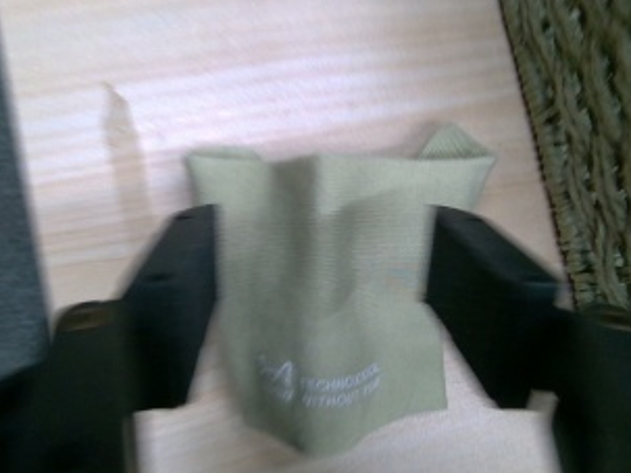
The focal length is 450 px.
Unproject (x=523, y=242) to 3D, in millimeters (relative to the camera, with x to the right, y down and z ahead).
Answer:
(73, 2, 163)

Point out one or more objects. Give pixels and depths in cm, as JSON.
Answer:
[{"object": "wooden table", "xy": [269, 78], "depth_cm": 15.3}, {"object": "olive-green sock", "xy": [325, 305], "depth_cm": 14.3}]

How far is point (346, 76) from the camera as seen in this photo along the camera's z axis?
0.157m

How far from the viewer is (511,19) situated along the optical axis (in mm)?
161

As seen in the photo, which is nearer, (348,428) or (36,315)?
(348,428)

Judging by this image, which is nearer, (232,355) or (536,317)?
(536,317)

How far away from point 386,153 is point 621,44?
70 mm

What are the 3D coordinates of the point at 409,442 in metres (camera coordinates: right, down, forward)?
(0.031, 0.068, 0.150)

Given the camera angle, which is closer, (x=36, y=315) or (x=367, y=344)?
(x=367, y=344)

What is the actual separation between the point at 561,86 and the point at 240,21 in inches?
4.18

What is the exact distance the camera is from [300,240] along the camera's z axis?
0.143 metres

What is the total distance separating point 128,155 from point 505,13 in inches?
5.49

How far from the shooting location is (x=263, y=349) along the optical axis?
143mm

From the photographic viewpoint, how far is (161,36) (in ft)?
0.486

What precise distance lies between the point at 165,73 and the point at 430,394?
0.454 ft

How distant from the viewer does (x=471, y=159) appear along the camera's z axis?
0.159 m

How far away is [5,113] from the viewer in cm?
72.4

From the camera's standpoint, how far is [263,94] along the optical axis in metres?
0.152
